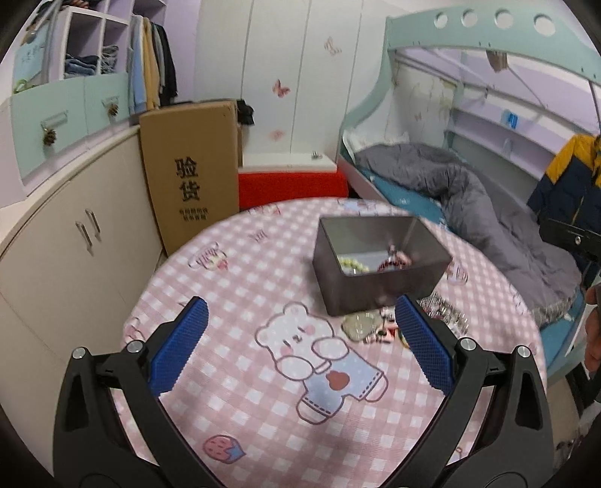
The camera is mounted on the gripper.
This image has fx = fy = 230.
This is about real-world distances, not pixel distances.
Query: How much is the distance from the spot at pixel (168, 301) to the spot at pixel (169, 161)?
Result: About 88.7 cm, straight-line.
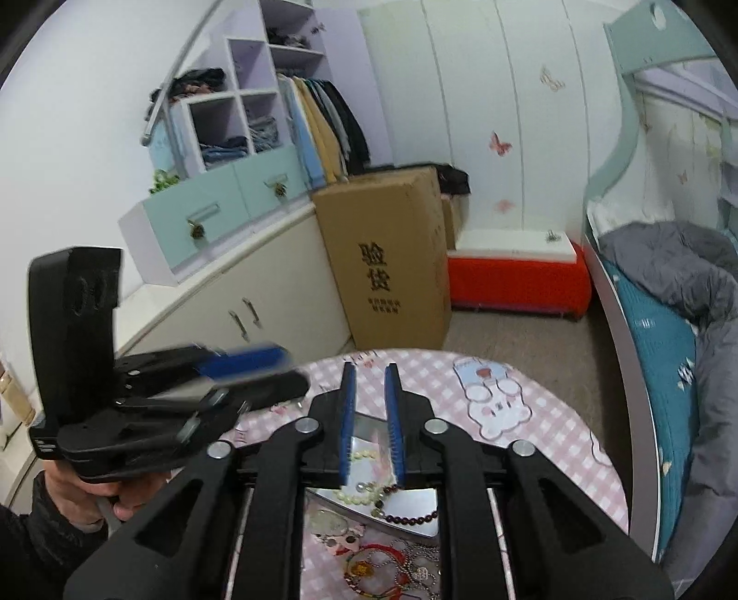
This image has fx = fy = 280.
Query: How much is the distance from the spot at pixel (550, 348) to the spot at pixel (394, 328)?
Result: About 78.0 cm, straight-line.
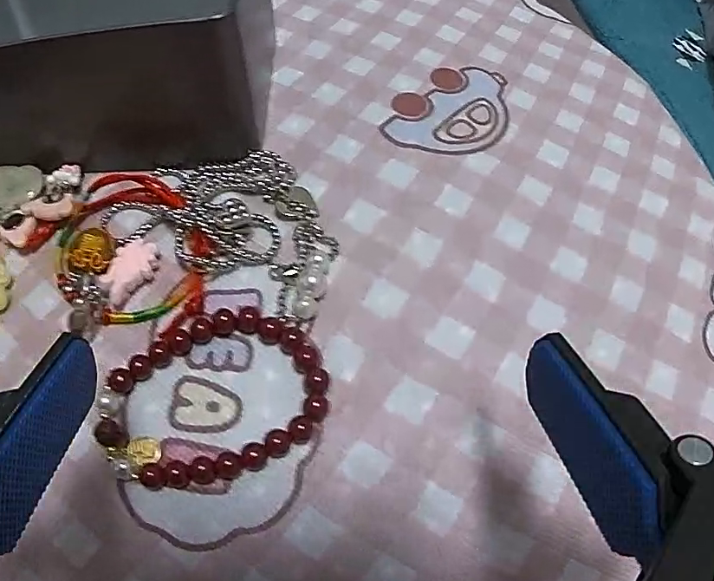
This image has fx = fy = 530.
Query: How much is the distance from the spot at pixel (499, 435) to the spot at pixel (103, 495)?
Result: About 11.6 cm, straight-line.
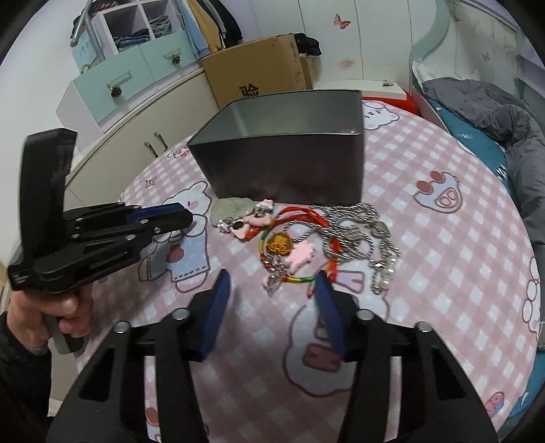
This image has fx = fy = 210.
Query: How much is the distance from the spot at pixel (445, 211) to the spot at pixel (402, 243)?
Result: About 5.8 cm, straight-line.
